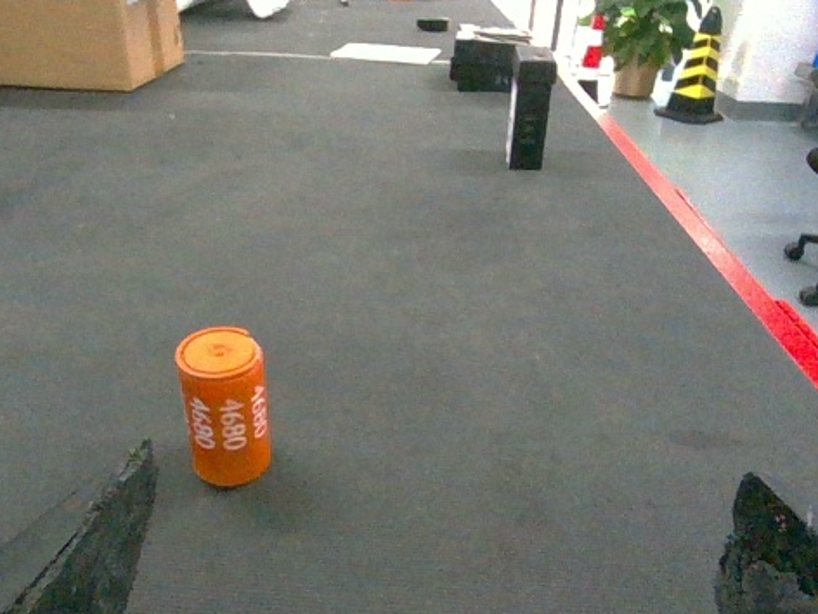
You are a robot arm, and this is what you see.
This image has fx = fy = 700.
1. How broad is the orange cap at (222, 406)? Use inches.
I'd say 1.7 inches.
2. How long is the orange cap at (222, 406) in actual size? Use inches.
Looks like 3.6 inches.
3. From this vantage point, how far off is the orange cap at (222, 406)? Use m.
Its depth is about 0.361 meters.
